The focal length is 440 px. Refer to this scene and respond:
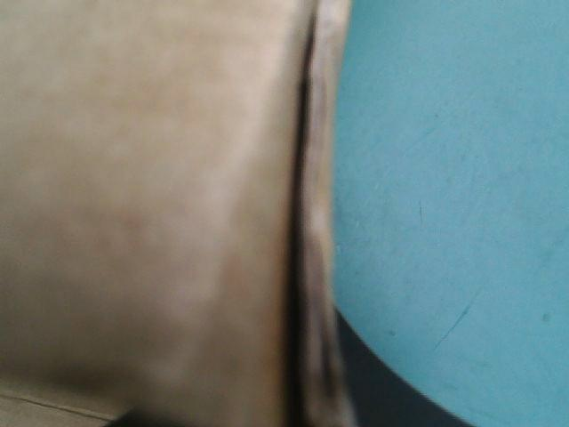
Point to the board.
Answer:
(143, 197)

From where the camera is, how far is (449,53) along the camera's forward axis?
0.813 ft

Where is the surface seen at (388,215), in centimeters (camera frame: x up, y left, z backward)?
(-1.2, -5.4, -22.9)

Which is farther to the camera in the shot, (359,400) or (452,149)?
(452,149)

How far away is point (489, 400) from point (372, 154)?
0.427 ft

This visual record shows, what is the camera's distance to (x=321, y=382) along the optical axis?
0.071 m

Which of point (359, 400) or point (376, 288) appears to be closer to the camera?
point (359, 400)

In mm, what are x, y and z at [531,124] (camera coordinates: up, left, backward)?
(36, -130, -233)

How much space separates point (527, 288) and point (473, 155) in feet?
0.232

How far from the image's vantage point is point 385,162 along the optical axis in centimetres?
23.6

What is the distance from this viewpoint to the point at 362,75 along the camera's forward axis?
25.0 centimetres

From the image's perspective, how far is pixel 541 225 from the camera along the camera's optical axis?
0.722 feet

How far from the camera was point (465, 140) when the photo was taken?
23.4cm

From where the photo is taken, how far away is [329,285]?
0.732 feet

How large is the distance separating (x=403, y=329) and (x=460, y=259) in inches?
1.77

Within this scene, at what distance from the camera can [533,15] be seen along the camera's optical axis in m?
0.250

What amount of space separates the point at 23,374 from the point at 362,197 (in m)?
0.175
